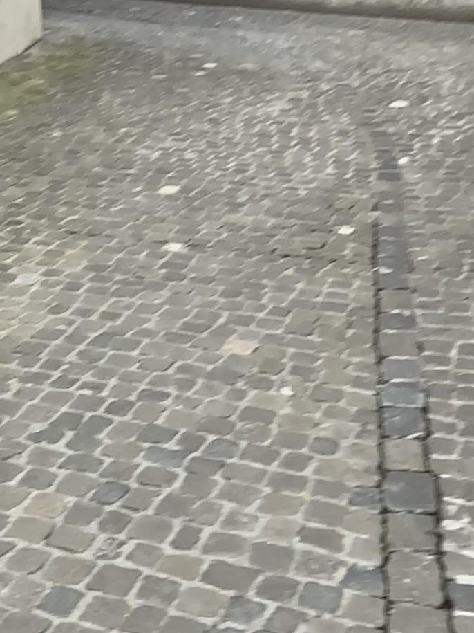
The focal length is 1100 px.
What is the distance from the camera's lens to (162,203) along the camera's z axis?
495 cm

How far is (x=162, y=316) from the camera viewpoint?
376cm

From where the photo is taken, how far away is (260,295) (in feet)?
12.9

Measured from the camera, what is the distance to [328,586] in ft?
7.98

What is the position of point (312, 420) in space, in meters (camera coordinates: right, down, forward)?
(0.21, 0.29, 3.11)

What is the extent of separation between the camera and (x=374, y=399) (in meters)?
3.22

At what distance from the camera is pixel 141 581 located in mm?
2429

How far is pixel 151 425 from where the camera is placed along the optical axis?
3059mm

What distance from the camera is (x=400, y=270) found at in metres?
4.16

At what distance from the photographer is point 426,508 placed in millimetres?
2701
